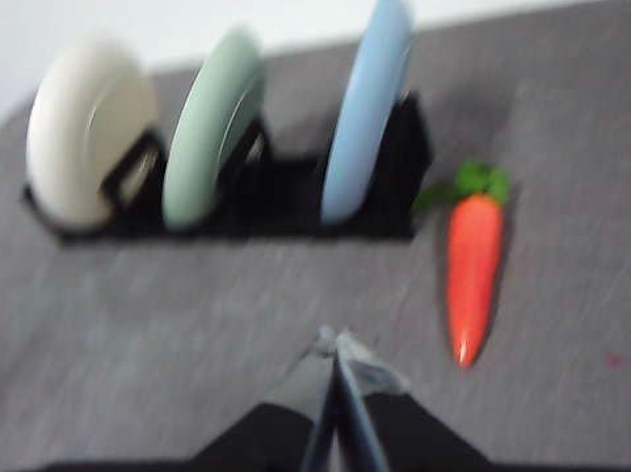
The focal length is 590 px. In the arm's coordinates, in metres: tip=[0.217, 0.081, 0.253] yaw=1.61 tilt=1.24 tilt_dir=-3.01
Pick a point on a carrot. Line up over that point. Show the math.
Carrot: at (474, 260)
Where the gripper would land: below the image
Error right in the image ~ 0.053 m
Error up in the image ~ 0.227 m
Image right, in the arm's axes = (cos(yaw), sin(yaw)) = (cos(1.61), sin(1.61)) = (-0.039, 0.999)
Image up, in the arm's axes = (-sin(yaw), cos(yaw)) = (-0.999, -0.039)
Move = error right * image right + error up * image up = 0.053 * (-0.039, 0.999) + 0.227 * (-0.999, -0.039) = (-0.229, 0.044) m
Goal = tip + move = (0.217, 0.081) + (-0.229, 0.044) = (-0.012, 0.125) m
Distance to move = sqrt((-0.229)**2 + 0.044**2) = 0.233 m
Lined up already (within 0.02 m)? 0.233 >= 0.02, so no
